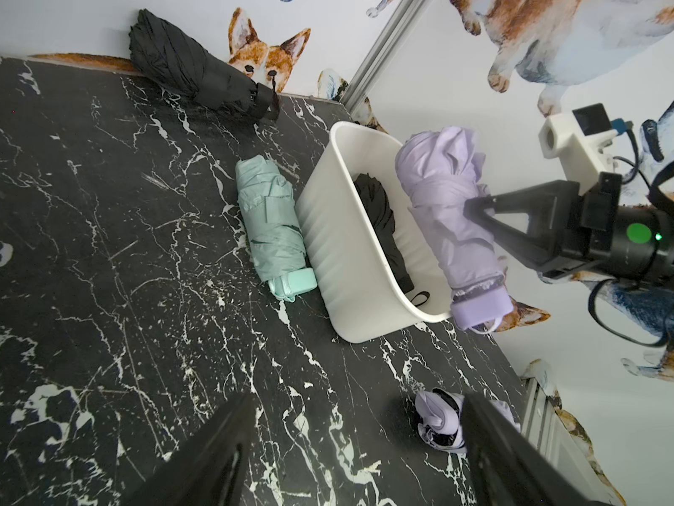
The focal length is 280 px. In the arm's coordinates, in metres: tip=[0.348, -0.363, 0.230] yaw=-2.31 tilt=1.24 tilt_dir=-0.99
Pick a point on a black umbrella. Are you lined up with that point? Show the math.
Black umbrella: at (167, 55)
Where the gripper would land, going straight down: (206, 458)
Offset right in the image ≈ -0.170 m
Offset up in the image ≈ 0.343 m
Image right, in the arm's axes = (cos(yaw), sin(yaw)) = (cos(-2.31), sin(-2.31)) = (-0.674, -0.739)
Image up, in the arm's axes = (-sin(yaw), cos(yaw)) = (0.739, -0.674)
Move = offset right × image right + offset up × image up = -0.170 × (-0.674, -0.739) + 0.343 × (0.739, -0.674) = (0.368, -0.106) m
New position = tip + move = (0.348, -0.363) + (0.368, -0.106) = (0.716, -0.469) m
Distance to move = √(0.368² + (-0.106)²) = 0.383 m
Lined up (within 0.02 m)? 0.383 ≥ 0.02, so no
